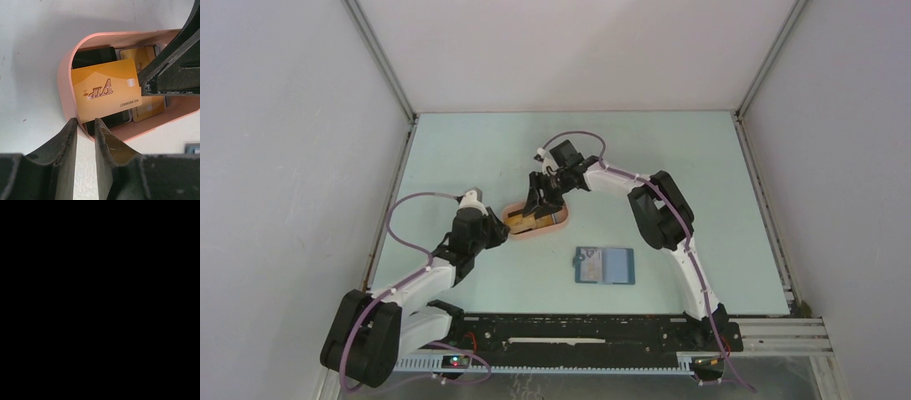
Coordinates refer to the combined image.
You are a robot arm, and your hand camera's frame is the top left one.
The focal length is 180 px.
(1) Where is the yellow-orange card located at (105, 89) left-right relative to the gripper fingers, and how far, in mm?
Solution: right 21 mm
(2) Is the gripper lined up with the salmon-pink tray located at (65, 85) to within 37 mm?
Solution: yes
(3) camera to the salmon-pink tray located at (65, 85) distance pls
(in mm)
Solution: 151 mm
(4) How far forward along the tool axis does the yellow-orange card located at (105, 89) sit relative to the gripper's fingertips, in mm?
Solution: 47 mm
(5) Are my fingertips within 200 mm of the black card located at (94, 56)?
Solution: yes
